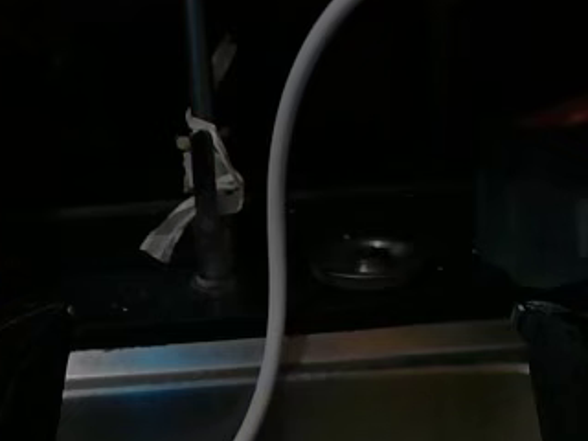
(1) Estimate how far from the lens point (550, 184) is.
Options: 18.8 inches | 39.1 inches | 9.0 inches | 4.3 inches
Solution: 18.8 inches
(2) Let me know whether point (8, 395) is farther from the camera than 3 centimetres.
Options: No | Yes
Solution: Yes
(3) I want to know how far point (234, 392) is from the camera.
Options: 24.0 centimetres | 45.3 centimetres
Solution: 45.3 centimetres
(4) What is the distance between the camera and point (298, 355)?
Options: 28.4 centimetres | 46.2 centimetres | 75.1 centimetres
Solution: 46.2 centimetres
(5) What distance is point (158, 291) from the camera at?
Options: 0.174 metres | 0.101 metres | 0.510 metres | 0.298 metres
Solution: 0.510 metres
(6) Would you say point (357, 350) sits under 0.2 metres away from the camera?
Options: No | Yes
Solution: No
